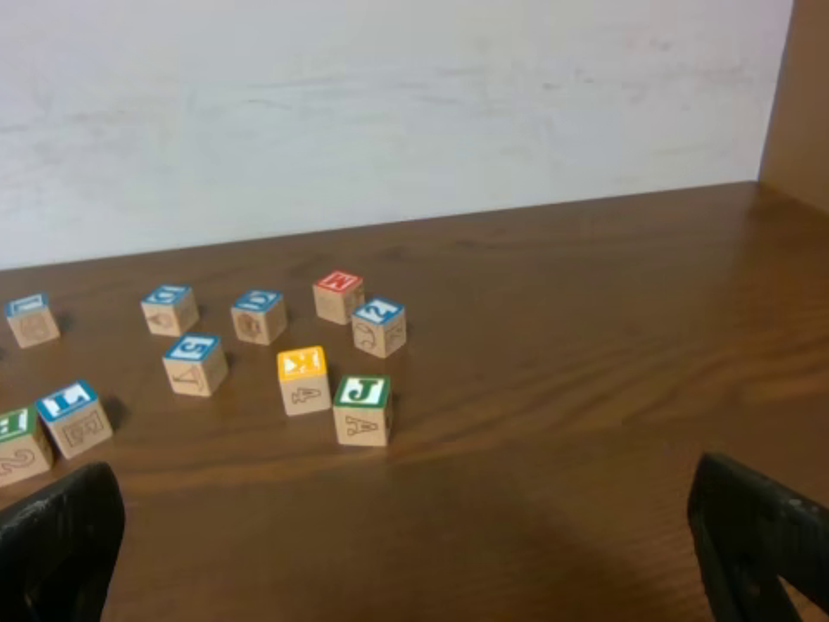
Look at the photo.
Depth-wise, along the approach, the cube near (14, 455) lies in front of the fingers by 0.183 m.
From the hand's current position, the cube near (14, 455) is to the left.
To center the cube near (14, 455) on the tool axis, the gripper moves 0.221 m to the left and 0.139 m down.
